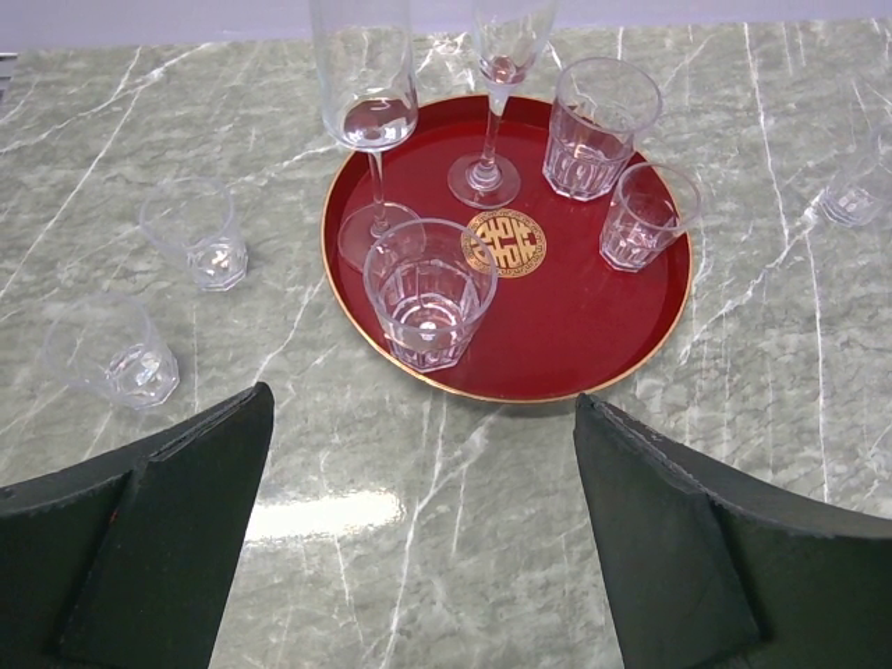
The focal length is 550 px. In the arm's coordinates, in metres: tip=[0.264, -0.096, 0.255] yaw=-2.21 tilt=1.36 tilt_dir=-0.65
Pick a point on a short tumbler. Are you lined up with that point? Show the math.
Short tumbler: pixel (428, 272)
Where the gripper would land if it went straight down: (406, 529)
Error right in the image ≈ 0.007 m
Error up in the image ≈ 0.175 m
Image right, in the arm's axes = (cos(yaw), sin(yaw)) = (cos(-2.21), sin(-2.21)) = (-0.597, -0.803)
Image up, in the arm's axes = (-sin(yaw), cos(yaw)) = (0.803, -0.597)
Move = error right × image right + error up × image up = 0.007 × (-0.597, -0.803) + 0.175 × (0.803, -0.597) = (0.136, -0.110) m
Goal = tip + move = (0.264, -0.096) + (0.136, -0.110) = (0.400, -0.206) m
Length of the move = √(0.136² + (-0.110)²) = 0.175 m
Lined up (within 0.02 m)? 0.175 ≥ 0.02, so no
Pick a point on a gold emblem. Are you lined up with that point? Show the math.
Gold emblem: pixel (512, 236)
Where the gripper would land if it went straight down: (406, 529)
Error right in the image ≈ 0.079 m
Error up in the image ≈ 0.238 m
Image right, in the arm's axes = (cos(yaw), sin(yaw)) = (cos(-2.21), sin(-2.21)) = (-0.597, -0.803)
Image up, in the arm's axes = (-sin(yaw), cos(yaw)) = (0.803, -0.597)
Move = error right × image right + error up × image up = 0.079 × (-0.597, -0.803) + 0.238 × (0.803, -0.597) = (0.144, -0.206) m
Goal = tip + move = (0.264, -0.096) + (0.144, -0.206) = (0.408, -0.302) m
Length of the move = √(0.144² + (-0.206)²) = 0.251 m
Lined up (within 0.02 m)? 0.251 ≥ 0.02, so no
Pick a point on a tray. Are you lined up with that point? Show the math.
Tray: pixel (572, 324)
Where the gripper would land if it went straight down: (406, 529)
Error right in the image ≈ 0.124 m
Error up in the image ≈ 0.157 m
Image right, in the arm's axes = (cos(yaw), sin(yaw)) = (cos(-2.21), sin(-2.21)) = (-0.597, -0.803)
Image up, in the arm's axes = (-sin(yaw), cos(yaw)) = (0.803, -0.597)
Move = error right × image right + error up × image up = 0.124 × (-0.597, -0.803) + 0.157 × (0.803, -0.597) = (0.052, -0.193) m
Goal = tip + move = (0.264, -0.096) + (0.052, -0.193) = (0.316, -0.289) m
Length of the move = √(0.052² + (-0.193)²) = 0.200 m
Lined up (within 0.02 m)? 0.200 ≥ 0.02, so no
